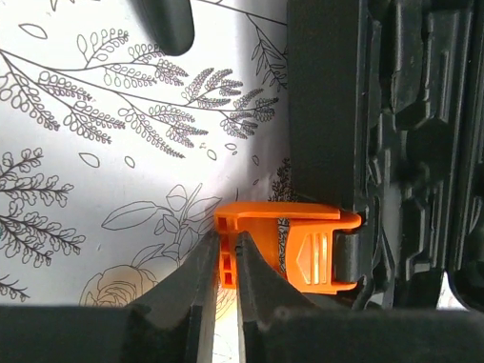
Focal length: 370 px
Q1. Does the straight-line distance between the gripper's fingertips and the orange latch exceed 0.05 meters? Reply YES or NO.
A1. NO

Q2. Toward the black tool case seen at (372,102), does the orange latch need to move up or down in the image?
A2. up

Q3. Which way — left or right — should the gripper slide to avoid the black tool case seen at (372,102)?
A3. left

